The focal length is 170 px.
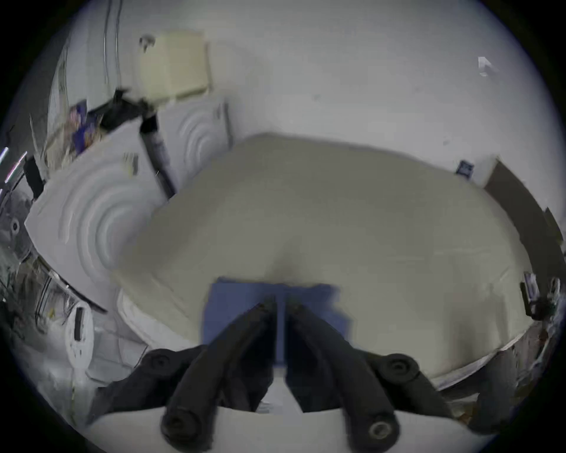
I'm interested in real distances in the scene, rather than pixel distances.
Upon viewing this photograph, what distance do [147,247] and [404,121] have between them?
1425 millimetres

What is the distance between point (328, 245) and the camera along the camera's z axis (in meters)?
0.412

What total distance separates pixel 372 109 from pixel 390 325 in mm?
1105

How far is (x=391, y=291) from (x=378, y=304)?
50 mm

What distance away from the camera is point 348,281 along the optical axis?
0.343m

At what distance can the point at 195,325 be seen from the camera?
26.2 centimetres

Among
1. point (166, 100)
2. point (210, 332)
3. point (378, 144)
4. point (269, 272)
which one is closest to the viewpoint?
point (210, 332)

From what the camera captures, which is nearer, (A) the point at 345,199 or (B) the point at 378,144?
(A) the point at 345,199

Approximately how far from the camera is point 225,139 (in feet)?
3.305

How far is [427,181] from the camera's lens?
707 millimetres

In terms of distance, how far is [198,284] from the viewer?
1.071 ft

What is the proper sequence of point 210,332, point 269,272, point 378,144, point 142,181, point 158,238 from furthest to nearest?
point 378,144 → point 142,181 → point 158,238 → point 269,272 → point 210,332

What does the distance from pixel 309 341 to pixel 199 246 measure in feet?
1.331

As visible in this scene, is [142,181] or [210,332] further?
[142,181]

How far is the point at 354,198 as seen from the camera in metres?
0.546

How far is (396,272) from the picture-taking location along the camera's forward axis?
13.73 inches

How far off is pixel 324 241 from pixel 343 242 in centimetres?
5.3

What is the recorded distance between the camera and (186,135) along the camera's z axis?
0.656 metres

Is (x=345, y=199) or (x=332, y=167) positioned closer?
(x=345, y=199)

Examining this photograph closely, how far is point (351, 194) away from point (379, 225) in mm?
162

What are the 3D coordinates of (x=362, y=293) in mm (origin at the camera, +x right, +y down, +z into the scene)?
(173, 146, 322)

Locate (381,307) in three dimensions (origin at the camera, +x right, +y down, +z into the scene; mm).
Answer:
(213, 174, 296)

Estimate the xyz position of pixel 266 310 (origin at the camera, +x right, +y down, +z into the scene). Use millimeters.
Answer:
(-10, 50, 92)
